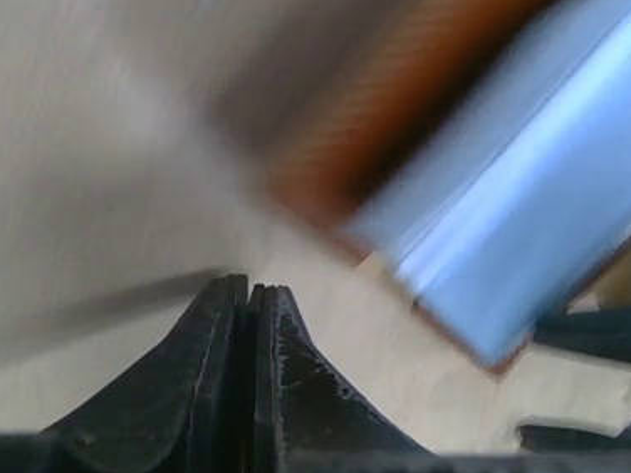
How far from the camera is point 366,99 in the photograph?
0.15 meters

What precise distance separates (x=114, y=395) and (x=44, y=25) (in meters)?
0.06

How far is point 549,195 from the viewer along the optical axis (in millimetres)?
181

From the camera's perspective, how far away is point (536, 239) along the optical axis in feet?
0.61

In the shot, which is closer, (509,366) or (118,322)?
(118,322)

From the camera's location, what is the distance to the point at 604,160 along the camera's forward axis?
0.609 feet

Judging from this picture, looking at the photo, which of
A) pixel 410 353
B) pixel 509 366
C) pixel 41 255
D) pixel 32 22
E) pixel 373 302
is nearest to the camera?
pixel 32 22

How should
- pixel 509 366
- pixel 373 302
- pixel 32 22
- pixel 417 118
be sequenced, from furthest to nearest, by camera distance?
pixel 509 366
pixel 373 302
pixel 417 118
pixel 32 22

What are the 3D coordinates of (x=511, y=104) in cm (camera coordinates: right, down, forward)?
(4.4, -3.0, 16.2)

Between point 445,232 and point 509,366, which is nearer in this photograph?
point 445,232

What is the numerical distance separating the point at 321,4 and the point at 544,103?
2.42 inches

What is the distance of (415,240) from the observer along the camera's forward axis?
0.541 ft

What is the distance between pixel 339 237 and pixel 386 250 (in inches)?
0.44

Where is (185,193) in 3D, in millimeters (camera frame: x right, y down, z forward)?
(-25, -8, 139)

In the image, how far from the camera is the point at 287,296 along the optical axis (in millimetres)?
134

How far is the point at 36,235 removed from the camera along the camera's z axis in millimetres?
128

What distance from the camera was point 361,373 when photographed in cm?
20.0

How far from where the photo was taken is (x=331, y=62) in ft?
0.46

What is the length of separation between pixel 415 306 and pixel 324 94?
2.94 inches

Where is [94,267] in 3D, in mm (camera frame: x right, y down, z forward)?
(-42, 6, 138)

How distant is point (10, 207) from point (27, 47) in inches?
1.13

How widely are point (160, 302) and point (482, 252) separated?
0.259ft

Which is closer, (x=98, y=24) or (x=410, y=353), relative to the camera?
(x=98, y=24)
